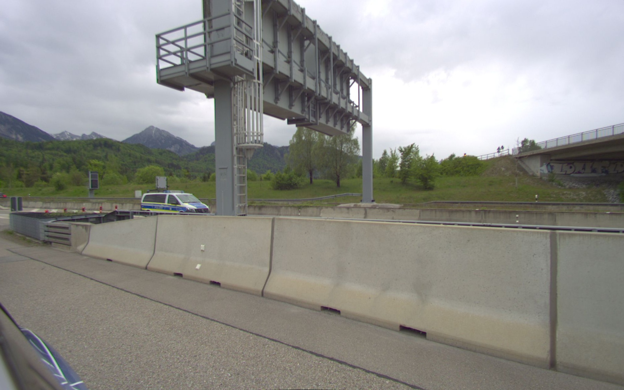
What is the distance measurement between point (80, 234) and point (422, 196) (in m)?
38.5

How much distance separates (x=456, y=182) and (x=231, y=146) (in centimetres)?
5032

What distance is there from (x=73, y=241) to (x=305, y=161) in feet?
154

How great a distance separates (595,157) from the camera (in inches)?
1924

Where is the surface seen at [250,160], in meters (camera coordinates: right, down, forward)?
(-1.70, -0.97, 9.62)

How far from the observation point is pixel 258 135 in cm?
911

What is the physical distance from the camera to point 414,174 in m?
51.6

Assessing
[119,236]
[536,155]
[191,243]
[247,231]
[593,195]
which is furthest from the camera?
[536,155]

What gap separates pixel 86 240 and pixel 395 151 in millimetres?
58952

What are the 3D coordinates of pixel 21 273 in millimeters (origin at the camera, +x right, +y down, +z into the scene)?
(-5935, 1614, 6732)

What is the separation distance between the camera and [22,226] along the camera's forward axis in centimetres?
1436

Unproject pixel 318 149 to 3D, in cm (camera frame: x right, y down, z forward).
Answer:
(183, -686, 5116)

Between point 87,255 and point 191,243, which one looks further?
point 87,255

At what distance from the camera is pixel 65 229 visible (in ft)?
34.2

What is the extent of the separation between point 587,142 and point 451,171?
64.9 feet

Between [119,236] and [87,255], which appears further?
[87,255]

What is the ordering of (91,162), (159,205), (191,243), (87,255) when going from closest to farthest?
(191,243) → (87,255) → (159,205) → (91,162)

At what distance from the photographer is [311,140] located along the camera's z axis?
55646 millimetres

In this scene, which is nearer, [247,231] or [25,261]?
[247,231]

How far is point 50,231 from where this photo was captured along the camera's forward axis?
36.5 ft

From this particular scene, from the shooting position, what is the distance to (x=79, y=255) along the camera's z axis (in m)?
8.85

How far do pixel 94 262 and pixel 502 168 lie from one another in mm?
62137

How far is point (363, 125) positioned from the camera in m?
22.8
